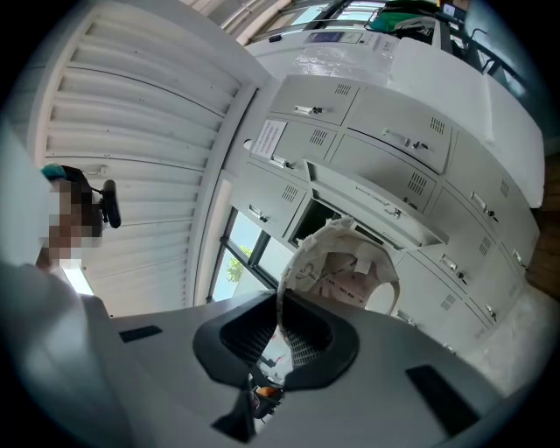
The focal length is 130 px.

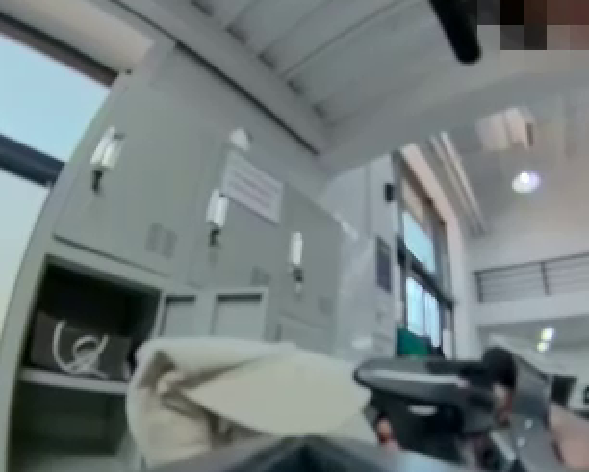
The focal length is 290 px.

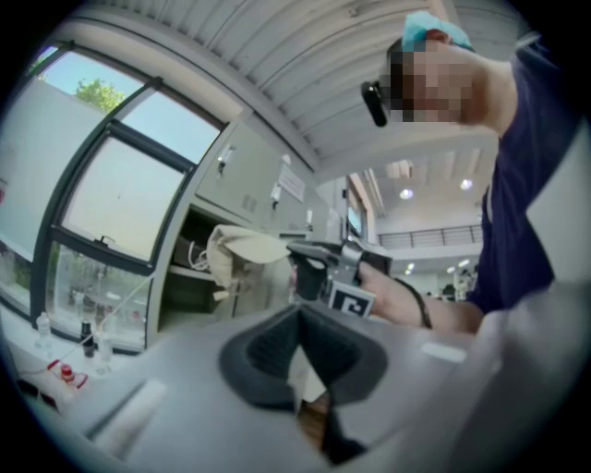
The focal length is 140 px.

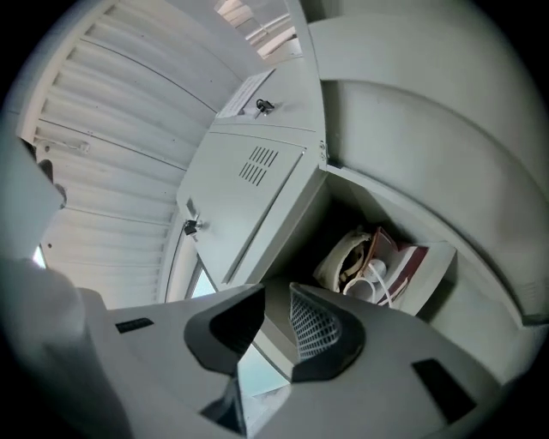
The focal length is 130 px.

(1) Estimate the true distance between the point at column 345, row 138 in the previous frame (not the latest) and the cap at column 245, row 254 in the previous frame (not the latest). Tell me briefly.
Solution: Straight line: 189 cm.
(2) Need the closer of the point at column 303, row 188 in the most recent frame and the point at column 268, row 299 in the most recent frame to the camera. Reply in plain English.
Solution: The point at column 303, row 188 in the most recent frame, it seems.
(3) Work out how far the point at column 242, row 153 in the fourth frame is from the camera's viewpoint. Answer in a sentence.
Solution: It's roughly 24 cm from the lens.
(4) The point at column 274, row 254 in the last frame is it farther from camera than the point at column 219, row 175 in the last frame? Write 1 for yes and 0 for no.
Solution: 0
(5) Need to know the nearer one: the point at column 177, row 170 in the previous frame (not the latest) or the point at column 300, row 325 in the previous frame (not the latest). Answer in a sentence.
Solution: The point at column 300, row 325 in the previous frame (not the latest) is nearer.
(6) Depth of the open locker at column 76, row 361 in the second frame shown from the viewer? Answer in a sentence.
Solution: That's 47 cm.
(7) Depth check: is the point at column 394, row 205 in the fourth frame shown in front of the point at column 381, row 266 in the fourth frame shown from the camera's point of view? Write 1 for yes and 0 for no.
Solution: 1
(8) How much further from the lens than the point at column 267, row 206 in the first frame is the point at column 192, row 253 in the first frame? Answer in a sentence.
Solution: Depth difference is 118 cm.
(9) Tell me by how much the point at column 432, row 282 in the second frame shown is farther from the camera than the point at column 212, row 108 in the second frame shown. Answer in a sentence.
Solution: The gap is 265 cm.
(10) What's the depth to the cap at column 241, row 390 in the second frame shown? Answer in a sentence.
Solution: That's 19 cm.
